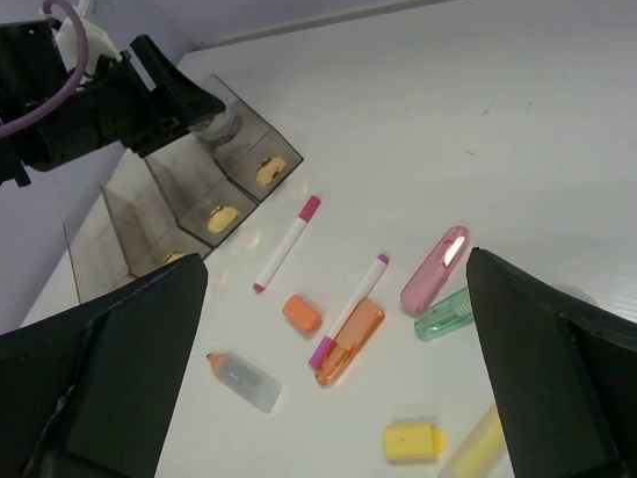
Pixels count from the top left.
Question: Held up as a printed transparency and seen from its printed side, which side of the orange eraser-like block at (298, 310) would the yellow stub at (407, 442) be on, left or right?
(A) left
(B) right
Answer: B

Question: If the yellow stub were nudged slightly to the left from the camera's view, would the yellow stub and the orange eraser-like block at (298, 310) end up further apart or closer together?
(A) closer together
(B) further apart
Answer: A

